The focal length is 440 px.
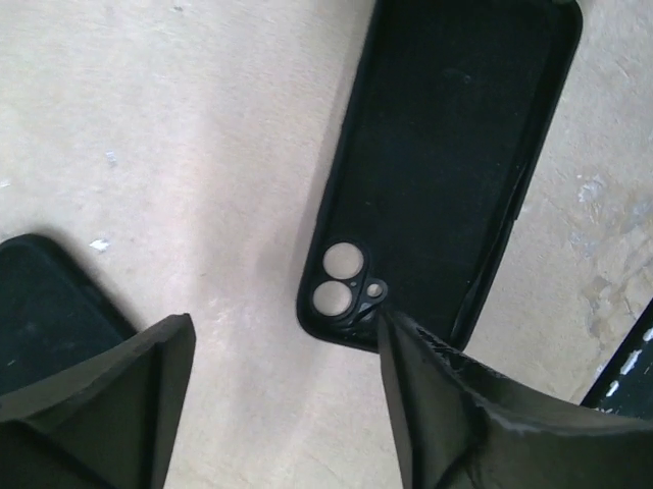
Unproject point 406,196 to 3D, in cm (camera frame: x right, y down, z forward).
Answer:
(3.2, -2.0, 17.9)

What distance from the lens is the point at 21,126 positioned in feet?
0.551

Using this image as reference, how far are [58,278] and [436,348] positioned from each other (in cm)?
15.4

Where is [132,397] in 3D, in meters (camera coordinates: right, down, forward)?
(-0.042, 0.033, 0.093)

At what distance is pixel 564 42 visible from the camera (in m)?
0.171

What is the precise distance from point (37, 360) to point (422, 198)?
0.181 m

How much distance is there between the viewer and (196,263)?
0.605ft

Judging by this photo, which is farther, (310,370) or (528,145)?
(310,370)

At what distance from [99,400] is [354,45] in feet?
0.482

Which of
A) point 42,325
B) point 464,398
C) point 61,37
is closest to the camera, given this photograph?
point 464,398

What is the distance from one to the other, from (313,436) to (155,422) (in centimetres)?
11.7

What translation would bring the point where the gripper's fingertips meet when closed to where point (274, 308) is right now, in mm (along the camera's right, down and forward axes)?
(-9, 1, 43)

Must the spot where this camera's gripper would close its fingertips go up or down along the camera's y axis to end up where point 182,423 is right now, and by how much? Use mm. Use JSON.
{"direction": "down", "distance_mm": 58}

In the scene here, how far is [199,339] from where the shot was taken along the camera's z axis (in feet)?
0.633

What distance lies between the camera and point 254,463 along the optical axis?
0.210 metres

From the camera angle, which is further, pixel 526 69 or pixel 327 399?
pixel 327 399

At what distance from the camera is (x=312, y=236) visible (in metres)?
0.182

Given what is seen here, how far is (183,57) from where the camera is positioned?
165 millimetres

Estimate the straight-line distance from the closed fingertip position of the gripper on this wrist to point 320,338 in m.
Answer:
0.048

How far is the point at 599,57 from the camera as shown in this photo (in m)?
0.173

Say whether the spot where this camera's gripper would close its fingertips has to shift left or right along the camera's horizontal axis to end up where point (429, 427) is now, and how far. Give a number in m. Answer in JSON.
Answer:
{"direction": "right", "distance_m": 0.035}

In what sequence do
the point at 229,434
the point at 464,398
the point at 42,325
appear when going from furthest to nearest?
the point at 229,434
the point at 42,325
the point at 464,398

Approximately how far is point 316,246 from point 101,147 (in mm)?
95

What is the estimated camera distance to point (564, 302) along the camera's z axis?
7.75 inches

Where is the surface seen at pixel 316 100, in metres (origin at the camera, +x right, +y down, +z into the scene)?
(-0.004, -0.056, 0.171)

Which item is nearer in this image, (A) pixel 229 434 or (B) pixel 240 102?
(B) pixel 240 102

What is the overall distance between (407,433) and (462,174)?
0.106 metres
